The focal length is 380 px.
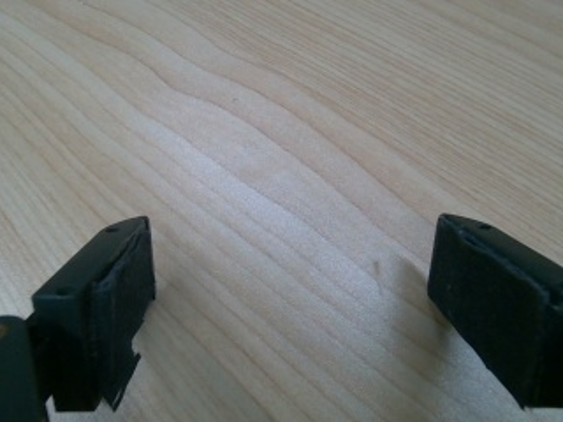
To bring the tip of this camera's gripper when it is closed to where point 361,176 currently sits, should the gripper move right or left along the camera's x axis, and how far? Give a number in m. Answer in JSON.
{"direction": "right", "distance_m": 0.024}

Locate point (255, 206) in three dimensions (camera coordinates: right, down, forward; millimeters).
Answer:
(-8, -1, 118)

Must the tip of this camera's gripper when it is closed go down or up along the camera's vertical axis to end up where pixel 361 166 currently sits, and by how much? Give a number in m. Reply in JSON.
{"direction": "up", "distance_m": 0.023}

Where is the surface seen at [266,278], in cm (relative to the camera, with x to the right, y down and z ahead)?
(-0.4, 1.9, 10.6)

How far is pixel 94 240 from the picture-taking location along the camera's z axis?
0.075 metres

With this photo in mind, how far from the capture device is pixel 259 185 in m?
0.121

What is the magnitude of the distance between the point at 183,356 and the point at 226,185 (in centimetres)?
5.2

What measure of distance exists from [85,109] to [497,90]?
153 mm

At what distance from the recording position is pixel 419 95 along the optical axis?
14.5 cm

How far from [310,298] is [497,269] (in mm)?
47

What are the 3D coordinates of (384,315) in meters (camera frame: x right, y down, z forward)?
(0.027, 0.028, 0.104)

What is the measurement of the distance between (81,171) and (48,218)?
0.019 meters

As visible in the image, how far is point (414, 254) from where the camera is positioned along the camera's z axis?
113mm

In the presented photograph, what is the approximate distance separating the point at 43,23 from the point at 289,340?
6.34 inches

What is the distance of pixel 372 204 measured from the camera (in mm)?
121

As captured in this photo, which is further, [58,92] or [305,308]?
[58,92]

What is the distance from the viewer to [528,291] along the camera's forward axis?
0.065 m

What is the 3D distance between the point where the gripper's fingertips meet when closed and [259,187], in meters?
0.020

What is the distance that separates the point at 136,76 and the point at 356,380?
12.7cm

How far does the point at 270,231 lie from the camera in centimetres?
11.4

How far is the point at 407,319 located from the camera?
0.104 meters

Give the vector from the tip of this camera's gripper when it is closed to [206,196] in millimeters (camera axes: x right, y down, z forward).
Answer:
(-25, -13, 5)

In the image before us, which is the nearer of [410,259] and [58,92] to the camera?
[410,259]

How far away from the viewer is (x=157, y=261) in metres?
0.107

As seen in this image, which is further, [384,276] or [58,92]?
[58,92]
